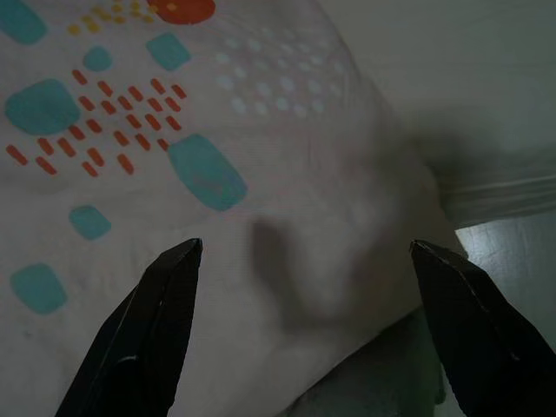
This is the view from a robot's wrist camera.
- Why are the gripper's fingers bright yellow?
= They're black, not yellow.
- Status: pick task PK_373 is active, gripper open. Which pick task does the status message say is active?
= PK_373
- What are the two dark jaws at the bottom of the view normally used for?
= They are normally used for gripping and picking things up.
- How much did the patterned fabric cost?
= The photo can't tell me what the fabric cost.
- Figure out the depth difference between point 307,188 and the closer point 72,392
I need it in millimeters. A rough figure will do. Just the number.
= 140
